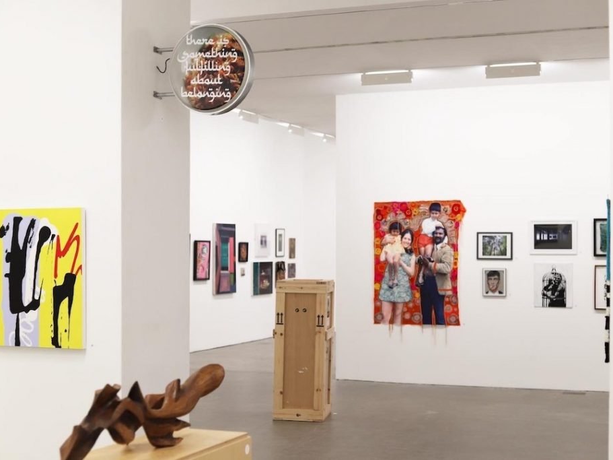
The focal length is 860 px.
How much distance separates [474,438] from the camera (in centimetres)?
860

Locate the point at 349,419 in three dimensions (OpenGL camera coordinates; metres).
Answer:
(0.48, -2.10, -9.47)

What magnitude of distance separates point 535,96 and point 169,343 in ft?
24.7

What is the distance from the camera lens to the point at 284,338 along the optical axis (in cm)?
955

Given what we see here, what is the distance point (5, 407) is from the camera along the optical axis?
5.78 meters

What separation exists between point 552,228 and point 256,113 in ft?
20.1

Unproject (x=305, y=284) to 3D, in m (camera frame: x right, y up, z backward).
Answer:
(-0.01, -0.60, -9.47)

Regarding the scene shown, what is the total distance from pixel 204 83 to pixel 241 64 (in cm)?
31

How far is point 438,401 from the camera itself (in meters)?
10.7

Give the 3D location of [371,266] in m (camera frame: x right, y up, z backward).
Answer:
(0.94, -0.52, -12.31)

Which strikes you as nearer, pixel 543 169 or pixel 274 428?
pixel 274 428

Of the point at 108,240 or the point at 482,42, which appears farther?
the point at 482,42

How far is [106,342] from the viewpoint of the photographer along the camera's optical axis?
5528mm

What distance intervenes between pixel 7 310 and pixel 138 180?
123 centimetres

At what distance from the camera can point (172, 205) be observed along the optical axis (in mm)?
6168

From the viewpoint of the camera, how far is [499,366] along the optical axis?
38.7 feet

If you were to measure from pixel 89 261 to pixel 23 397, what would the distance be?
3.42 feet

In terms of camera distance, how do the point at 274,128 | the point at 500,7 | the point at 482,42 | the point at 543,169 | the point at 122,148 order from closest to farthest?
the point at 122,148
the point at 500,7
the point at 482,42
the point at 543,169
the point at 274,128

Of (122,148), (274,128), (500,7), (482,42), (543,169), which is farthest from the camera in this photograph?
(274,128)

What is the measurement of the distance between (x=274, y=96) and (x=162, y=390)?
8.12 meters

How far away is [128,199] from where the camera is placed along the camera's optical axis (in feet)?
18.3

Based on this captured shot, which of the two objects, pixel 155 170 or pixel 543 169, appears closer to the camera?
pixel 155 170

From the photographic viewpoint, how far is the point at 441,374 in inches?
473
